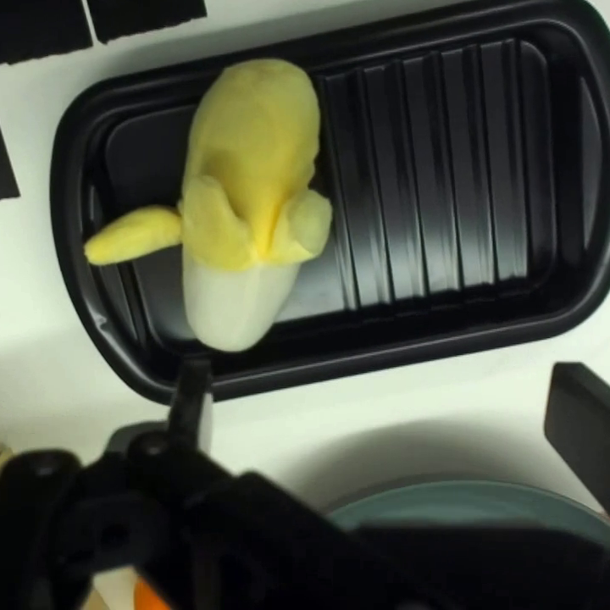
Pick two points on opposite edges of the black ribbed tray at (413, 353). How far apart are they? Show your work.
True size: about 15.1 cm
Opposite edges: (316, 34), (383, 368)
Size in pixels = sqrt((383 - 316)^2 + (368 - 34)^2) = 341 px
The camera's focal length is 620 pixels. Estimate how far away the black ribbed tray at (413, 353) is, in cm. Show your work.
Depth = focal length * true size / size in pixels = 620 * 15.1 / 341 = 27.5 cm
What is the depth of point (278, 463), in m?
0.35
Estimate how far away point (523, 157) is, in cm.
29.0
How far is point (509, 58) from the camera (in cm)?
27.6
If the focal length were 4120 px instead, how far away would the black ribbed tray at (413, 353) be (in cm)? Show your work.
Depth = focal length * true size / size in pixels = 4120 * 15.1 / 341 = 182.4 cm
